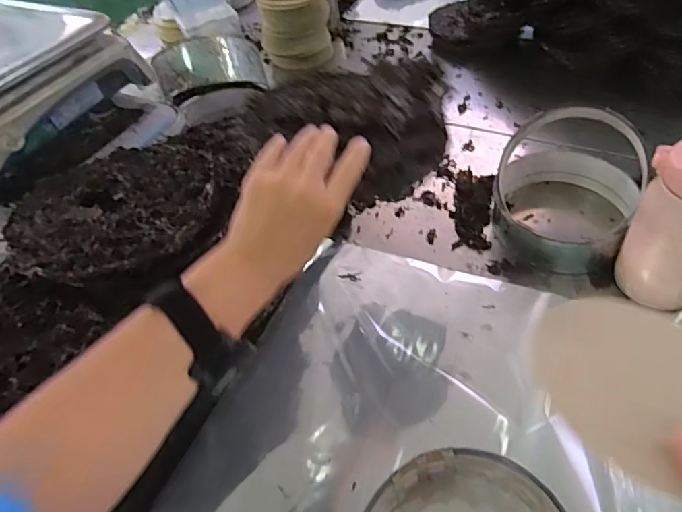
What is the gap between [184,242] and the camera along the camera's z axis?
486 mm

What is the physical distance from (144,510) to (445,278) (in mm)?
417

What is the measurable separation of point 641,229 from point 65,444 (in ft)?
1.872

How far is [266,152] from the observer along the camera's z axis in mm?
423

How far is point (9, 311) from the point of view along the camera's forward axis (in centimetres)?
48.6

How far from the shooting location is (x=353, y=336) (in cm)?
65.5

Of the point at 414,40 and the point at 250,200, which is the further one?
the point at 414,40

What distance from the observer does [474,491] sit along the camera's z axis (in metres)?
0.495

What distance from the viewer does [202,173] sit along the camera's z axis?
0.548 m

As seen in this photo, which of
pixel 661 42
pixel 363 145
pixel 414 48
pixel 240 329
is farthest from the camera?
pixel 414 48

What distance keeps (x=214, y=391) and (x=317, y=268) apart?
1.031 feet

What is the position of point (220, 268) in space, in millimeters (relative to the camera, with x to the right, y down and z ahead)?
(-83, 8, 361)

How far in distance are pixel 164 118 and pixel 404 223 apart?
1.227 feet

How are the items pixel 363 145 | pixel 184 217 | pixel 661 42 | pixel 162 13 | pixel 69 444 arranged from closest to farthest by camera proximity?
pixel 69 444 → pixel 363 145 → pixel 184 217 → pixel 661 42 → pixel 162 13

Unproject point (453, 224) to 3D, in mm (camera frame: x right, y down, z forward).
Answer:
(172, -47, 725)

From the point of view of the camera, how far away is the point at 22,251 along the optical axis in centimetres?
49.0

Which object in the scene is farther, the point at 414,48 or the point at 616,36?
the point at 414,48

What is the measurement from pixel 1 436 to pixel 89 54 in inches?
21.51

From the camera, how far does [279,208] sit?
37.0 centimetres

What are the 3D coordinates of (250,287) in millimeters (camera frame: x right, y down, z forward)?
(-63, 22, 369)

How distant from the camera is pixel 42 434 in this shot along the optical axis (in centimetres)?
29.1

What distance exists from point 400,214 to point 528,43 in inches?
24.43

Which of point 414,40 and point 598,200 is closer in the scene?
point 598,200
